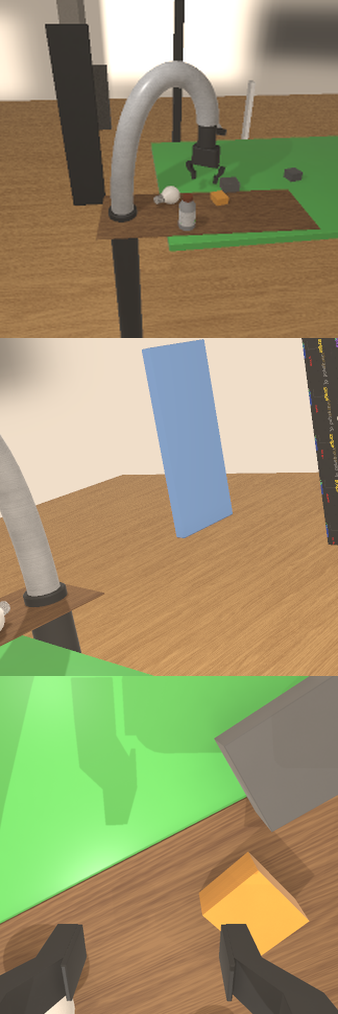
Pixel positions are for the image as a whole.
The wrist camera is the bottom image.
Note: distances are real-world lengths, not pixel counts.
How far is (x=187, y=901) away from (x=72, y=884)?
0.249 ft

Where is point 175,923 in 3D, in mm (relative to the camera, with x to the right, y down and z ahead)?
(4, 54, 228)

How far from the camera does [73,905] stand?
0.222 metres

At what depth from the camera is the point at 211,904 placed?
19.6cm

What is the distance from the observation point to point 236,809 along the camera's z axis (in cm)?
19.5

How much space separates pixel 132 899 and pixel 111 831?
0.161 ft

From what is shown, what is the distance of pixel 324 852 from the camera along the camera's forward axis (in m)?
0.207

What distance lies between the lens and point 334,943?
0.235 metres

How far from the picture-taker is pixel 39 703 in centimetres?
17.5

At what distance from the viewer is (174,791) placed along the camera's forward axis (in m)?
0.193

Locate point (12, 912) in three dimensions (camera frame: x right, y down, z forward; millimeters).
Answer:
(-106, 46, 226)

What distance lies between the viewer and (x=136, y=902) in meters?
0.221

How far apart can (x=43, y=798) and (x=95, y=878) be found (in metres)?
0.058

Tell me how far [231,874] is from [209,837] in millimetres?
27
